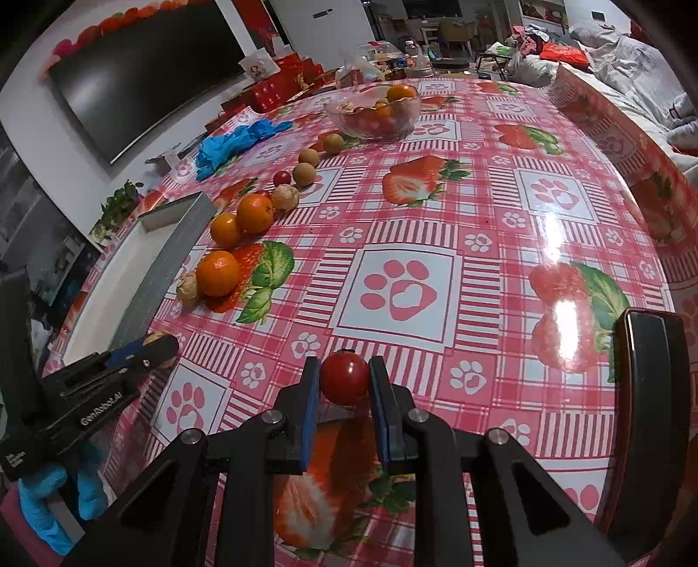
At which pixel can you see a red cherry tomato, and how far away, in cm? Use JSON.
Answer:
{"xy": [345, 378], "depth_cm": 10.9}

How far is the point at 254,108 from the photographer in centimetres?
160.3

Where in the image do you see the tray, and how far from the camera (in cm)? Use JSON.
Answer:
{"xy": [175, 244], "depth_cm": 25.8}

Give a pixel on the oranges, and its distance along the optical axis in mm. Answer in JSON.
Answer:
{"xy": [217, 274], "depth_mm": 195}

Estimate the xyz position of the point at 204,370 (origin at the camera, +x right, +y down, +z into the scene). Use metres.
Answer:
(-0.104, 0.055, 0.178)

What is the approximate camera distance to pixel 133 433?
16.4cm

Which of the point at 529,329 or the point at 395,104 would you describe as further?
the point at 395,104

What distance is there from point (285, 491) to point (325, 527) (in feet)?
0.099

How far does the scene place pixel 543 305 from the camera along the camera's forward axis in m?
0.127

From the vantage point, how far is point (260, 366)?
16.5cm

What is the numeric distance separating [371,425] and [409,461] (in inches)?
2.46

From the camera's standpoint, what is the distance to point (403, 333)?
0.148m

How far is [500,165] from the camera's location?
0.204 m

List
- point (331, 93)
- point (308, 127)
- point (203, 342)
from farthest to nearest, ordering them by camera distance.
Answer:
point (331, 93) → point (308, 127) → point (203, 342)

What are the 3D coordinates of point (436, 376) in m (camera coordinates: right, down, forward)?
(0.049, 0.041, 0.129)

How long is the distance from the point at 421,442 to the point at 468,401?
64mm

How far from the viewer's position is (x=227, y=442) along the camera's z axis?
71 millimetres

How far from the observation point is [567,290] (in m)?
0.124

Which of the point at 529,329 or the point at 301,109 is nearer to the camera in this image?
the point at 529,329

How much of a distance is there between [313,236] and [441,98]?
36.5cm
